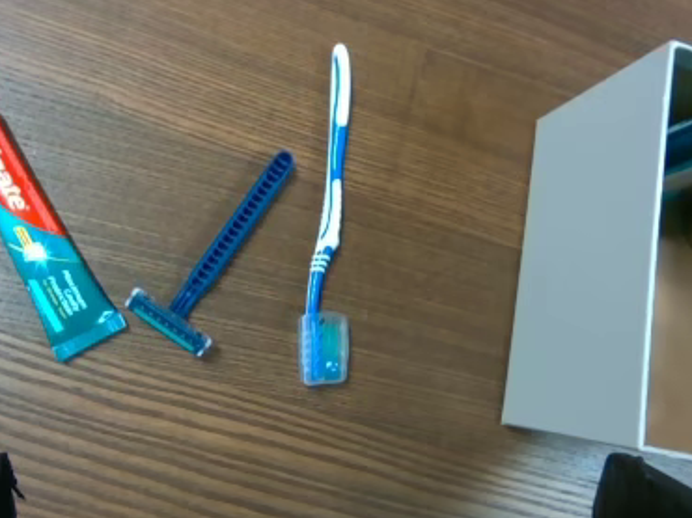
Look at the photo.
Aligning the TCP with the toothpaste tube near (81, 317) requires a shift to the left.
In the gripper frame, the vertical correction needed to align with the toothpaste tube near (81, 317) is 2.8 inches down.
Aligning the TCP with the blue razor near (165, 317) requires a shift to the left.
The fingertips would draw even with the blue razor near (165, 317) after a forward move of 7.1 inches.
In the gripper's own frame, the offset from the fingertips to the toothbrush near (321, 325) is 0.3 inches right, 3.6 inches down and 7.8 inches forward.
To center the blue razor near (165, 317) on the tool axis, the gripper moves 2.7 inches left and 3.0 inches down.
